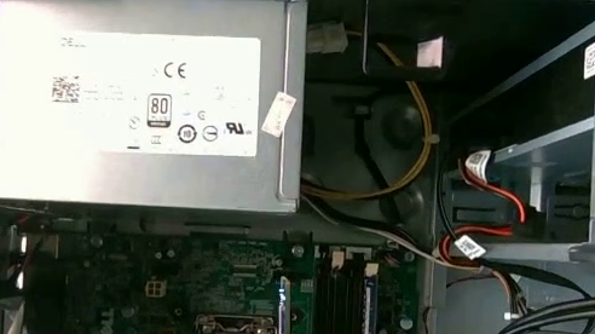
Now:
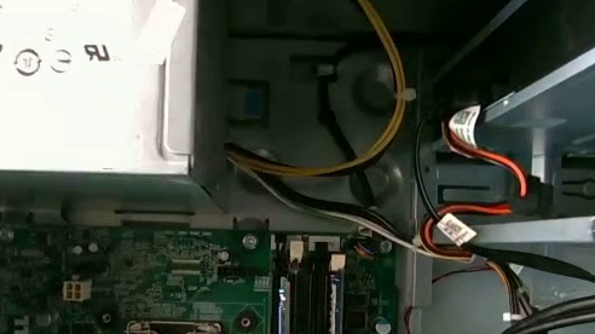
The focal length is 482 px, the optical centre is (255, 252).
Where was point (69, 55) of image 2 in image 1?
[216, 129]
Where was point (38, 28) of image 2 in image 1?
[194, 111]
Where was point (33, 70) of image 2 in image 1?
[190, 139]
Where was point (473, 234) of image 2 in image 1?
[483, 251]
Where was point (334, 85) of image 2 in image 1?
[368, 122]
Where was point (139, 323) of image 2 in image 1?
[206, 316]
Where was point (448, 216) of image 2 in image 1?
[464, 236]
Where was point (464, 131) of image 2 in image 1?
[478, 169]
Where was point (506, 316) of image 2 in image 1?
[506, 315]
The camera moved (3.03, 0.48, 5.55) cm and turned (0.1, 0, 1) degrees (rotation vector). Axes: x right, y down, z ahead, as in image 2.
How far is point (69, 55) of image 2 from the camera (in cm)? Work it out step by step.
Same point in image 1: (216, 129)
Lens distortion: small
Without the rotation = (216, 129) rotated by (-0.1, 0, -1) degrees = (214, 131)
Shift in x = 214 - 69 = 145 px
Pixels from centre = 214 - 255 = -41 px
Depth = (focal length * move right - pixels from centre * move ahead) / shift = (482 * 3.03 - (-41) * 5.55) / 145 = (1460.46 - (-227.55)) / 145 = 1688.01 / 145 = 11.6 cm
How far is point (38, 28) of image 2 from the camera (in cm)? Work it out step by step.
Same point in image 1: (194, 111)
Lens distortion: small
Without the rotation = (194, 111) rotated by (-0.1, 0, -1) degrees = (192, 113)
Shift in x = 192 - 38 = 154 px
Pixels from centre = 192 - 255 = -63 px
Depth = (focal length * move right - pixels from centre * move ahead) / shift = (482 * 3.03 - (-63) * 5.55) / 154 = (1460.46 - (-349.65)) / 154 = 1810.11 / 154 = 11.8 cm
